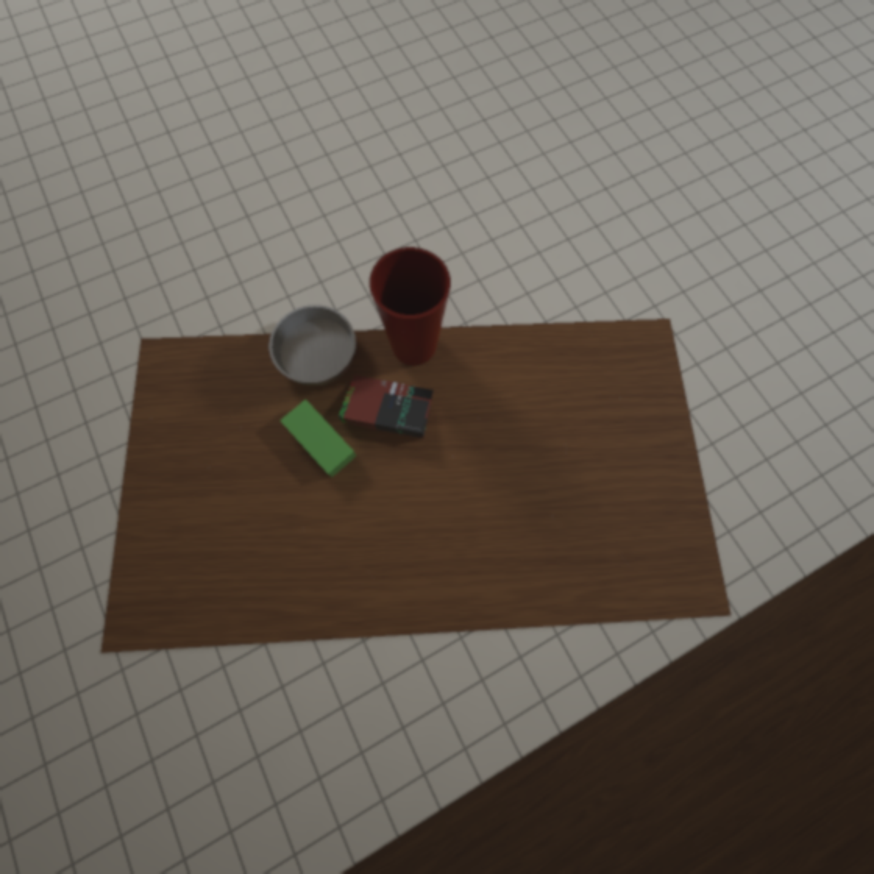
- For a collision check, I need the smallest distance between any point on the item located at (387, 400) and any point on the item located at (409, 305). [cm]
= 2.2
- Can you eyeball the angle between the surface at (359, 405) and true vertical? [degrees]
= 69
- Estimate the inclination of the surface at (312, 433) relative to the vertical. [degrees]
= 90
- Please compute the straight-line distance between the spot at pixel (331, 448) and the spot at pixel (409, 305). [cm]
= 16.0
